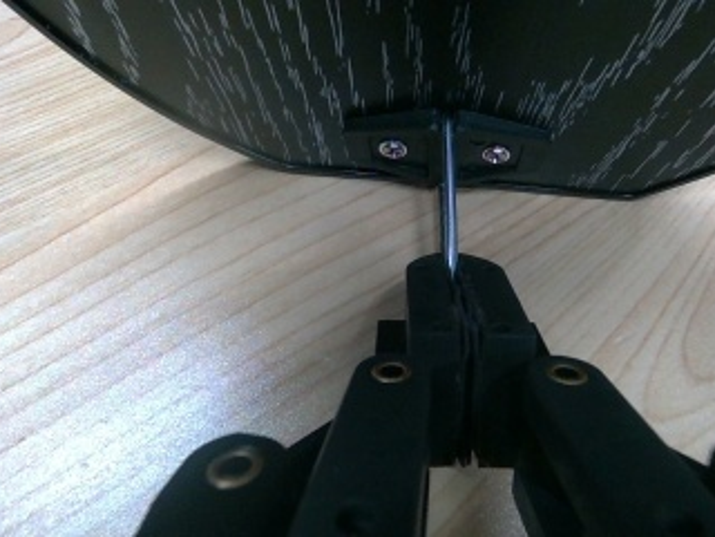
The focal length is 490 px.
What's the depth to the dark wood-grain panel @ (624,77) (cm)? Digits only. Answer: 8.1
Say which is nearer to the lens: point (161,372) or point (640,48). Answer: point (640,48)
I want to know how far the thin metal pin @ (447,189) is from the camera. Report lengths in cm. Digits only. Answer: 9.2
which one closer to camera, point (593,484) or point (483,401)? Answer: point (593,484)
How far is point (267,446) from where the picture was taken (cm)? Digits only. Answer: 6.1
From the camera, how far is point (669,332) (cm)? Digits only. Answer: 10.9
